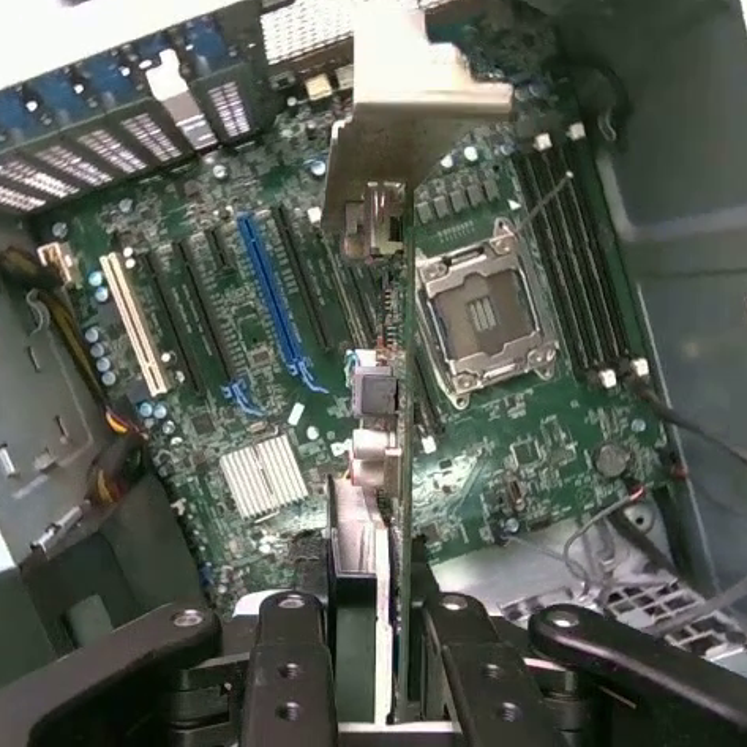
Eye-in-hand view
**Question:** Scanning the image like a line of Arabic text, which would you come to first, the finned silver heatsink seen at [264, 472] or the processor socket seen at [491, 315]?
**Answer:** the processor socket

**Question:** Would the processor socket seen at [491, 315] appear on the left or right if this photo were shown mirrored?
**Answer:** left

